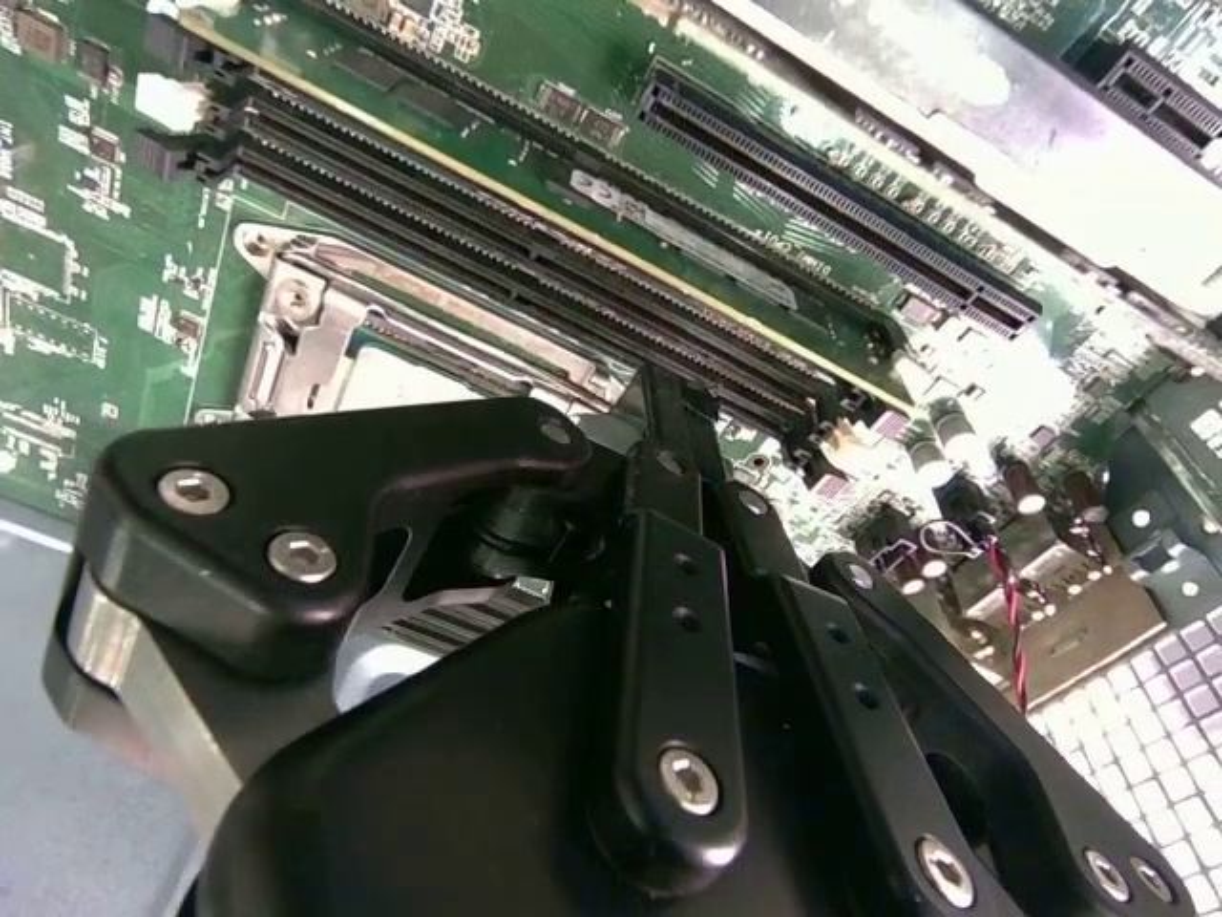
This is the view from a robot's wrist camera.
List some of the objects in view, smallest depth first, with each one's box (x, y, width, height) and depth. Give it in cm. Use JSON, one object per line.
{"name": "black plastic part", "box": [78, 399, 512, 279], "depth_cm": 8.3}
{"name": "black plastic part", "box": [1083, 42, 139, 122], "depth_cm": 12.1}
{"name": "black plastic part", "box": [143, 15, 67, 58], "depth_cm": 12.1}
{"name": "black expansion slot", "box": [640, 67, 403, 271], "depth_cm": 13.0}
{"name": "black plastic part", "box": [130, 130, 65, 51], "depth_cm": 13.2}
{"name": "black expansion slot", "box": [296, 0, 588, 338], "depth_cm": 13.9}
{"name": "black expansion slot", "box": [197, 84, 632, 352], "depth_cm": 14.7}
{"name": "black plastic part", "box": [1104, 378, 118, 251], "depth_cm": 17.3}
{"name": "green motherboard", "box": [0, 0, 1222, 552], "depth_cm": 17.3}

